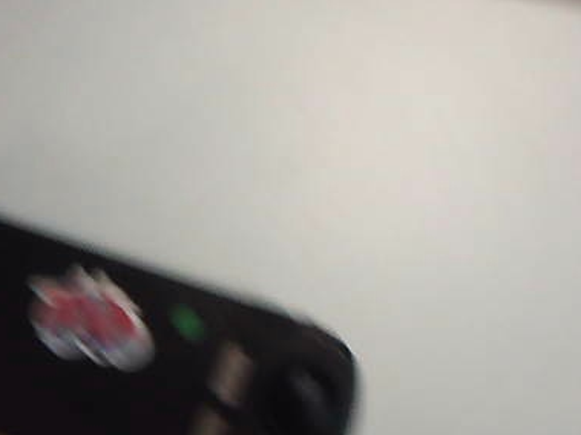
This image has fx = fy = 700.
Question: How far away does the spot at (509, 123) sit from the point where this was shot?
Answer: 0.329 m

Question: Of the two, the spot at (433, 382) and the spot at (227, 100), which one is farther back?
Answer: The spot at (227, 100)

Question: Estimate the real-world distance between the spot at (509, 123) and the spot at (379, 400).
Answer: 0.144 m

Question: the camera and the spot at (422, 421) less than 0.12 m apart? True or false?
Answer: False

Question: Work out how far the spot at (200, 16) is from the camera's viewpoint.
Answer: 0.358 m

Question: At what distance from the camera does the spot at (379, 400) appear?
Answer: 0.289 m

